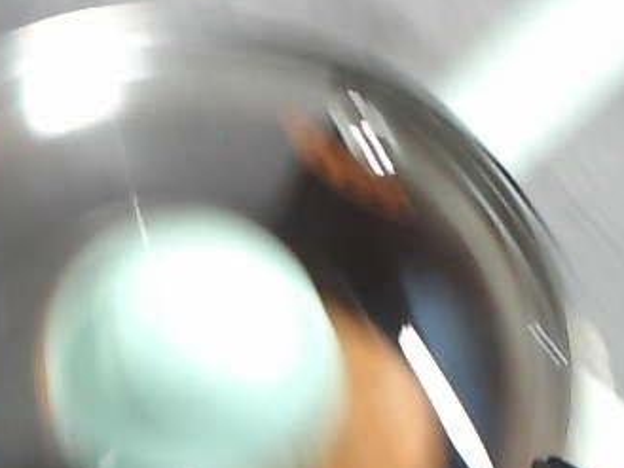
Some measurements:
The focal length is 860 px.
1. Find a knob. Give the pixel, then the depth in inches. It may not be in the frame, in which case answer 'missing'.
(190, 359), 5.3 inches
2. Which is farther out, the point at (73, 6) or the point at (363, 410)?
The point at (73, 6).
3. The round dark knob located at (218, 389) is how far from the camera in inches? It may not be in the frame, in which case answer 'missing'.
missing
